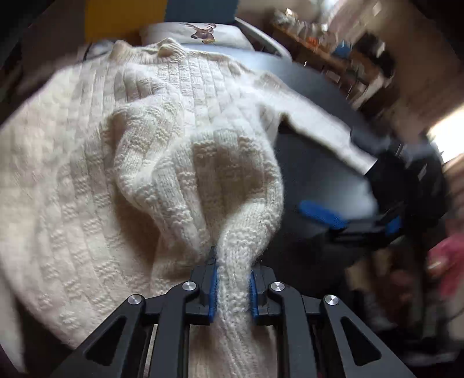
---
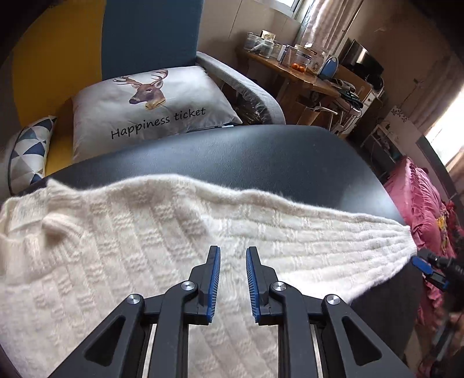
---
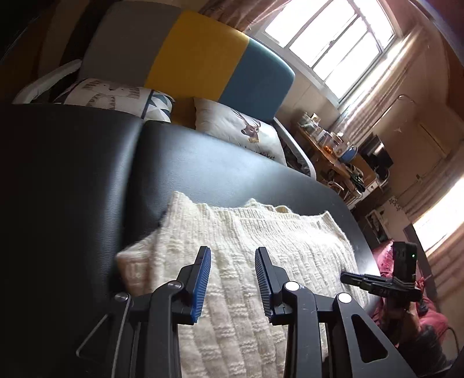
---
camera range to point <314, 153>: 1318 millimetres.
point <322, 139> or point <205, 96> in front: Point <205, 96>.
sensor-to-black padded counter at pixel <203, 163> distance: 318 millimetres.
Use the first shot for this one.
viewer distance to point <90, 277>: 107 millimetres.
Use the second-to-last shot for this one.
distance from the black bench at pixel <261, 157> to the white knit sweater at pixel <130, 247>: 202 millimetres.
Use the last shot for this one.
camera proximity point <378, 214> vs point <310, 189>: Point <310, 189>.
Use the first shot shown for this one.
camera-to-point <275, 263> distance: 183 millimetres.
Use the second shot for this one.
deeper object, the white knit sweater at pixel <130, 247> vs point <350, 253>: Point <350, 253>.
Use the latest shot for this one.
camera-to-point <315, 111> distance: 1318 millimetres.
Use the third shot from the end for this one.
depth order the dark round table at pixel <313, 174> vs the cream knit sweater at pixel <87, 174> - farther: The dark round table.
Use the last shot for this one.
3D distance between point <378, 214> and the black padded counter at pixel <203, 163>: 2945 millimetres.
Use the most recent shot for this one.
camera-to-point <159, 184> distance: 237 millimetres.
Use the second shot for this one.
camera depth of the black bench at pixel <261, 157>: 248 millimetres.
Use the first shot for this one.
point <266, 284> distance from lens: 87 millimetres.
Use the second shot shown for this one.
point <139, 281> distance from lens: 114 millimetres.
